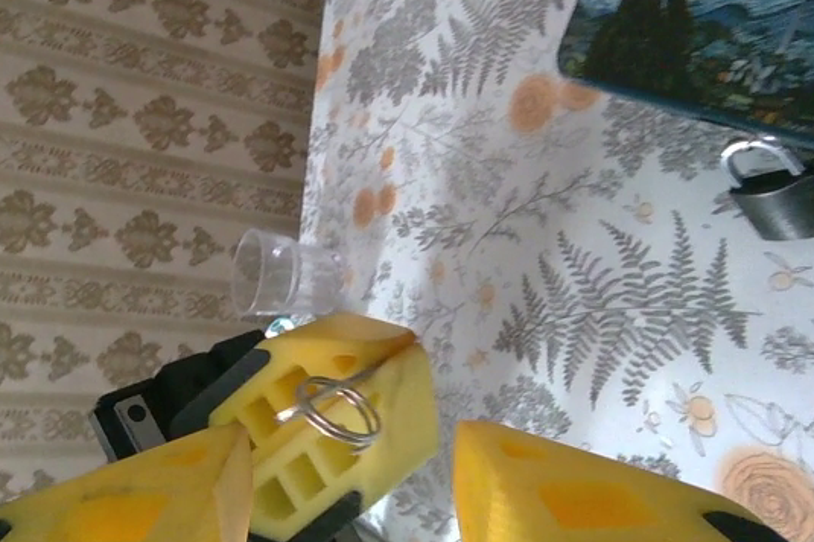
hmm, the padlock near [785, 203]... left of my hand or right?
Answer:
right
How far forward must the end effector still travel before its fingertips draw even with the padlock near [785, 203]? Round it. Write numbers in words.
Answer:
five inches
